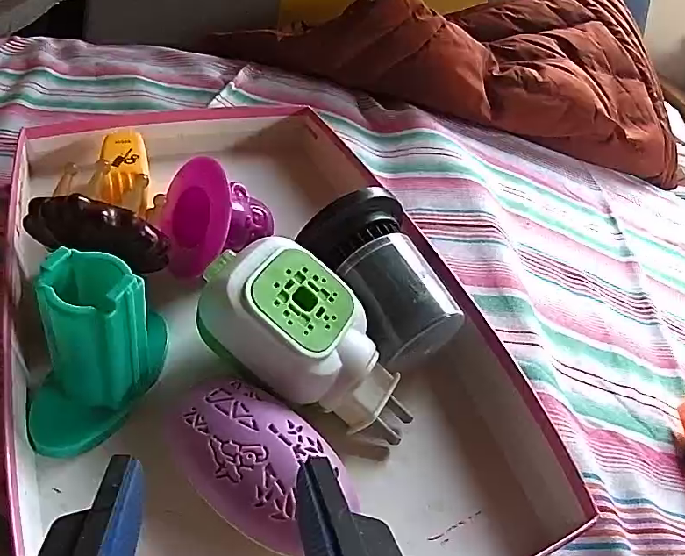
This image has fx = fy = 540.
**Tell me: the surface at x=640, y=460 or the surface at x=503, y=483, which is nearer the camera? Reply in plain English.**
Looks like the surface at x=503, y=483.

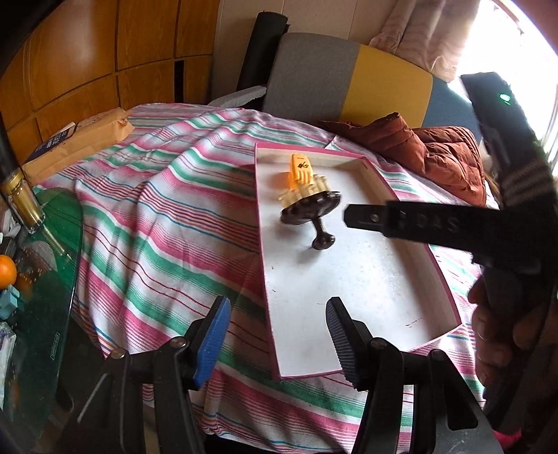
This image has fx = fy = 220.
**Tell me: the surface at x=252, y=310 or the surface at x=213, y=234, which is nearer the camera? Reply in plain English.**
Looks like the surface at x=252, y=310.

